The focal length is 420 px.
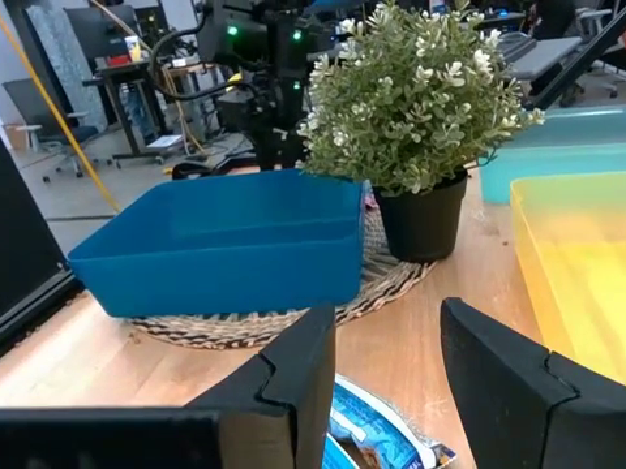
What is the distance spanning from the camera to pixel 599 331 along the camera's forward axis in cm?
28.2

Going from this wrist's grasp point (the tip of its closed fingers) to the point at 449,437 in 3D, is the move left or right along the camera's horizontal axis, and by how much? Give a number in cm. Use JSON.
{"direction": "right", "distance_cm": 6.0}

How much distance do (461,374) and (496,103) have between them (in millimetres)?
264

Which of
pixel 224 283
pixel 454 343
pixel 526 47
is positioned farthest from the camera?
pixel 526 47

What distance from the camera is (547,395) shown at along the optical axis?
0.058m

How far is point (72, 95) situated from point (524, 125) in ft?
15.263

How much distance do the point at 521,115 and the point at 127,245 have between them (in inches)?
15.46

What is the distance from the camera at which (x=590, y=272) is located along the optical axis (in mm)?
341

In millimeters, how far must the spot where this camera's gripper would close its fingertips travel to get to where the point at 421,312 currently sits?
246

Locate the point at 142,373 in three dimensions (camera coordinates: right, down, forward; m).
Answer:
(-0.132, 0.108, 0.337)

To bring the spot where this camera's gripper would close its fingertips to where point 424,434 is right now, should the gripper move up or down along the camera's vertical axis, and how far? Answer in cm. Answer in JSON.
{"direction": "down", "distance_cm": 9.6}

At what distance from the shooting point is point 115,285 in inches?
14.60

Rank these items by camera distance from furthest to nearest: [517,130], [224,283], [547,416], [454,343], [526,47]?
[526,47] > [224,283] > [517,130] > [454,343] > [547,416]

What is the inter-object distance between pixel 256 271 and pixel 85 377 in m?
0.158

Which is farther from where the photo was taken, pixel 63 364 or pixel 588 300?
pixel 63 364

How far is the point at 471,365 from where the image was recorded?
0.083 meters

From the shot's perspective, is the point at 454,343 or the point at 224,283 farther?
the point at 224,283

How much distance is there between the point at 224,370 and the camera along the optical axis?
322mm

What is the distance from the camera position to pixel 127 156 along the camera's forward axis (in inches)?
150.01

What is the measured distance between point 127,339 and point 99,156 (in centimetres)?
408.4

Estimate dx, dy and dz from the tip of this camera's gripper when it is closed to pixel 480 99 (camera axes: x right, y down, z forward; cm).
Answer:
(10.0, -11.6, 18.4)

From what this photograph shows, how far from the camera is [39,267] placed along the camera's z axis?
234.6 cm

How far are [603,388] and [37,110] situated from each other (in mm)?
4746

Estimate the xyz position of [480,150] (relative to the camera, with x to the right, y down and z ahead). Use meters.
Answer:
(0.130, -0.065, 0.318)

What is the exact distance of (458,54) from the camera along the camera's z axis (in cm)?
28.5

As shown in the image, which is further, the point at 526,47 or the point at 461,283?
the point at 526,47

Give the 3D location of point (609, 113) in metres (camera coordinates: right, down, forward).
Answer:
(0.403, -0.164, 0.540)
